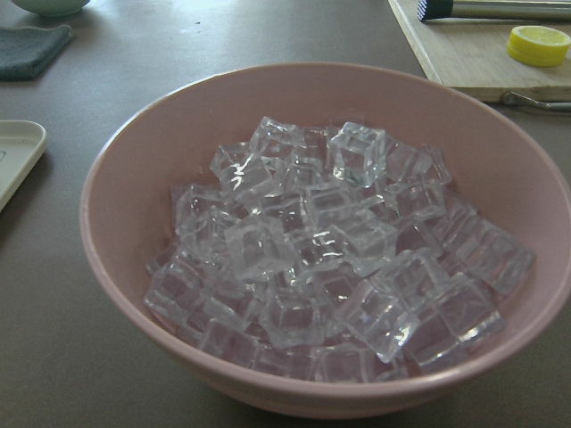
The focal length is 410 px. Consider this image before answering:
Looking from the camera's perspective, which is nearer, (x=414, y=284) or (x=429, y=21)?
(x=414, y=284)

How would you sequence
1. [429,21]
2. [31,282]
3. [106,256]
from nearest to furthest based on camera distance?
[106,256] < [31,282] < [429,21]

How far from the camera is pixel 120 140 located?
19.8 cm

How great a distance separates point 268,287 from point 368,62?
375mm

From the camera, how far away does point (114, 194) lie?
7.40 inches

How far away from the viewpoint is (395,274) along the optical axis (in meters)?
0.19

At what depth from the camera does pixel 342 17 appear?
0.58 metres

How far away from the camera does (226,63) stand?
474 mm

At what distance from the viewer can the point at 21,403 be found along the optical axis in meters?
0.20

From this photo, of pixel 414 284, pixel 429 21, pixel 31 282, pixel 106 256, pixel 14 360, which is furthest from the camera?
pixel 429 21

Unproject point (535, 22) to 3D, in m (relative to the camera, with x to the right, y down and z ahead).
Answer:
(0.313, -0.243, 0.517)

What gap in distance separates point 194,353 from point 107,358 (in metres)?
0.13

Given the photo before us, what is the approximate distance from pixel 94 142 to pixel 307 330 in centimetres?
28.0

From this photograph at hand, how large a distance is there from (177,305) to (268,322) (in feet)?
0.13

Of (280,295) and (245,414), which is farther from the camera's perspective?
(245,414)

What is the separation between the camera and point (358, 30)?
21.35 inches

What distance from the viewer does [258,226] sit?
0.645 feet

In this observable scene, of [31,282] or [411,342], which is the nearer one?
[411,342]

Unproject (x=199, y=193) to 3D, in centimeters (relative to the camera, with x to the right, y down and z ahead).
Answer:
(-4.4, -1.1, 21.0)

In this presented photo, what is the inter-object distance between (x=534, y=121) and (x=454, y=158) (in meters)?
0.20

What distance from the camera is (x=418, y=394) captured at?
114 mm

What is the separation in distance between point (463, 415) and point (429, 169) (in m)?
0.12

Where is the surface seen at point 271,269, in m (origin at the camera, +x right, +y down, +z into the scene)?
(-0.006, 0.023, 0.182)
